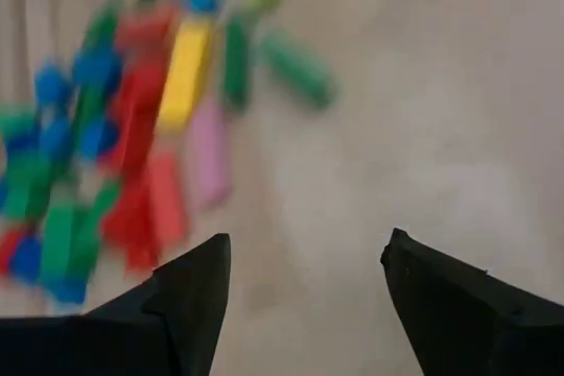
Is the yellow bar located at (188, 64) to the right or left of the gripper in the image?
Answer: left
Assuming the fingertips can cover 35cm in a straight line, is the blue block located at (100, 135) too far for them to reach? (Y/N)
Answer: N
The blue block located at (100, 135) won't move. To reach it, does the yellow bar go up or down in the image?
Answer: down
